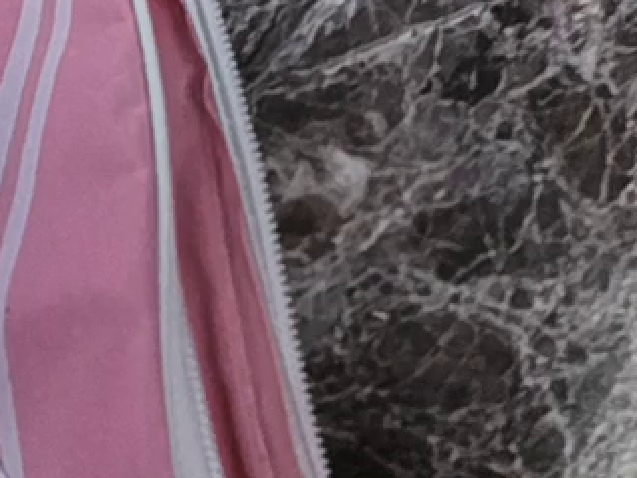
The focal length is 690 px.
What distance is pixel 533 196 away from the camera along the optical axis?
109mm

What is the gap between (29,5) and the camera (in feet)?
0.368

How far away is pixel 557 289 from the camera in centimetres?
10.8

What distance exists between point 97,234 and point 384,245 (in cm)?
4.5

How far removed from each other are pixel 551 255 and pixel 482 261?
11mm

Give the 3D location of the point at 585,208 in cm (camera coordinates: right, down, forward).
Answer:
(4.4, -0.5, 10.8)

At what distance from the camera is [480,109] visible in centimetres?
11.2

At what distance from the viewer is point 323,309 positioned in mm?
112

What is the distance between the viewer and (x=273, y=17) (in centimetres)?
11.8

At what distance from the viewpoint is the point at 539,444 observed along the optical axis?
106mm

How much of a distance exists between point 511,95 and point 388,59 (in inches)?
0.85

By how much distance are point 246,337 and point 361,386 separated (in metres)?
0.021

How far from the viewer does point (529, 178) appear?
110 mm

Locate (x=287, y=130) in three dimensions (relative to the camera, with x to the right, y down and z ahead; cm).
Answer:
(-0.5, -1.8, 11.6)

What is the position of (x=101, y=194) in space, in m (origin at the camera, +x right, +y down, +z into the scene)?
(-0.033, -0.007, 0.103)

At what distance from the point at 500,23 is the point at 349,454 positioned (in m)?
0.077

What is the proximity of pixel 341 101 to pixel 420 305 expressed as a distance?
36 mm

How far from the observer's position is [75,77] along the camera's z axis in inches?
4.26
